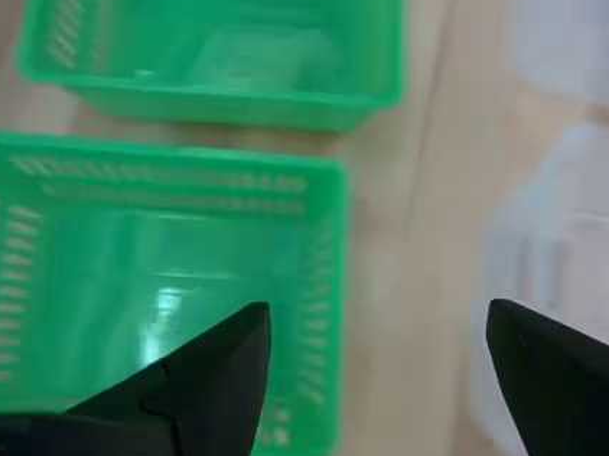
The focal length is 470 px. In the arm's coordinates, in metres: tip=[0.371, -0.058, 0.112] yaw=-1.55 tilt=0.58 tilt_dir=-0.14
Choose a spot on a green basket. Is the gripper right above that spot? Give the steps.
Green basket: at (269, 51)
Where the gripper would land: (344, 332)
Gap right in the image ≈ -0.034 m
Gap up in the image ≈ 0.150 m
Image right, in the arm's axes = (cos(yaw), sin(yaw)) = (cos(-1.55), sin(-1.55)) = (0.021, -1.000)
Image up, in the arm's axes = (-sin(yaw), cos(yaw)) = (1.000, 0.021)
Move = gap right × image right + gap up × image up = -0.034 × (0.021, -1.000) + 0.150 × (1.000, 0.021) = (0.149, 0.037) m
New position = tip + move = (0.371, -0.058) + (0.149, 0.037) = (0.520, -0.021) m
Length of the move = √(0.149² + 0.037²) = 0.154 m
Lined up (within 0.02 m)? 0.154 ≥ 0.02, so no
